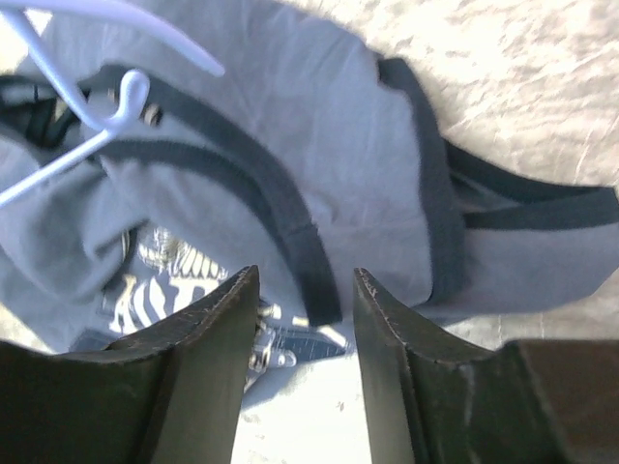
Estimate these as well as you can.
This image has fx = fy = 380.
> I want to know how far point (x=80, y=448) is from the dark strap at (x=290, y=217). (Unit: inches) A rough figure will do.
Somewhere around 5 inches.
